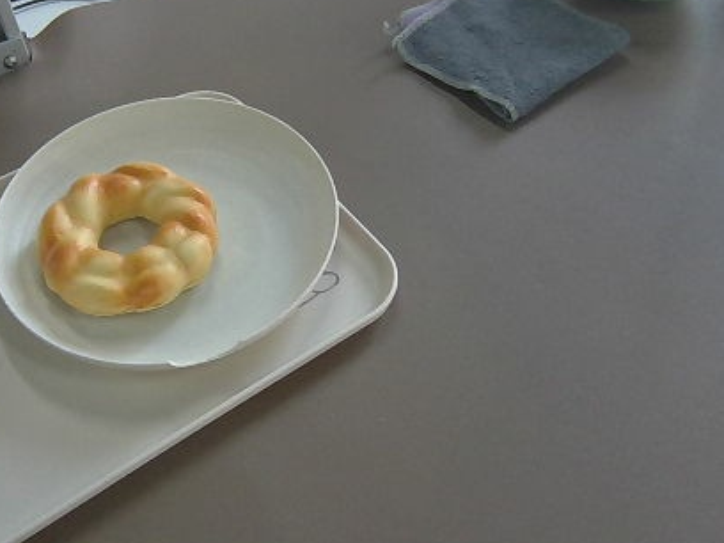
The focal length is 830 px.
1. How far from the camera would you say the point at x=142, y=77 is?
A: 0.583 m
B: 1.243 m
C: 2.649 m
A
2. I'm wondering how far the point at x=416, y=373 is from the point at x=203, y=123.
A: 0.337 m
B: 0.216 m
B
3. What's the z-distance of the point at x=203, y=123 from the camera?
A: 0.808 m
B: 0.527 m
B
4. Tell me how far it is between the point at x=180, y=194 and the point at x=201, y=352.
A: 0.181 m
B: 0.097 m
B
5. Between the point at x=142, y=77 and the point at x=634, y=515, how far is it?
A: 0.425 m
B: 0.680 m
A
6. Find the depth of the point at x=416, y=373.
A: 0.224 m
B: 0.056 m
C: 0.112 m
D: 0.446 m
D
